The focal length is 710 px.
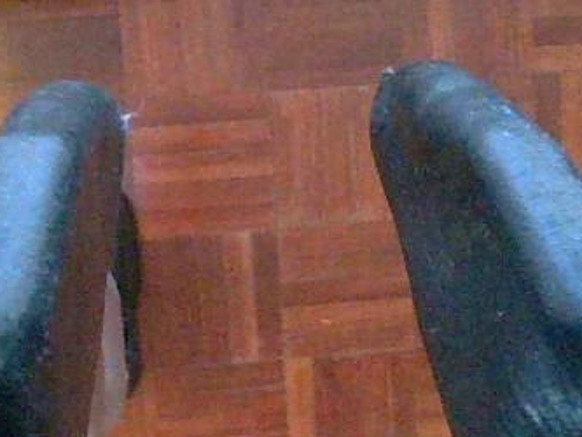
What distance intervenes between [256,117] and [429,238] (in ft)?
1.952

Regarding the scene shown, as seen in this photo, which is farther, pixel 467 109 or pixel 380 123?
pixel 380 123

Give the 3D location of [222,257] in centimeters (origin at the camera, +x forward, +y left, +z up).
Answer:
(68.5, 6.7, -3.9)

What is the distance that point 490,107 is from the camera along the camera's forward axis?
0.076 meters

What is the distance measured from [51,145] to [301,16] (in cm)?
61.3

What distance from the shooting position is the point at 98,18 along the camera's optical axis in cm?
62.9

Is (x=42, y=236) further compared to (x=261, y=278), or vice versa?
(x=261, y=278)

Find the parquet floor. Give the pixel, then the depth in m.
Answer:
(261, 2), 0.646 m

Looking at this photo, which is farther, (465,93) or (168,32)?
(168,32)

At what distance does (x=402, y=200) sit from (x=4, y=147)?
48 mm

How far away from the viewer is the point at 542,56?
0.694m

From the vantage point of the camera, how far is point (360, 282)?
70.9cm

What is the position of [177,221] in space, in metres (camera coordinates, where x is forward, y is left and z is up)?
(0.673, 0.110, -0.003)

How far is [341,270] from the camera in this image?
70.3 cm

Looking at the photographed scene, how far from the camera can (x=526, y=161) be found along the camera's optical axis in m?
0.067

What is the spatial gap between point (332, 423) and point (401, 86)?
68.4cm

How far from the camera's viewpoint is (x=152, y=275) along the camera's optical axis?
68.0 cm

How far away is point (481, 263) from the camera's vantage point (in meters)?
0.067
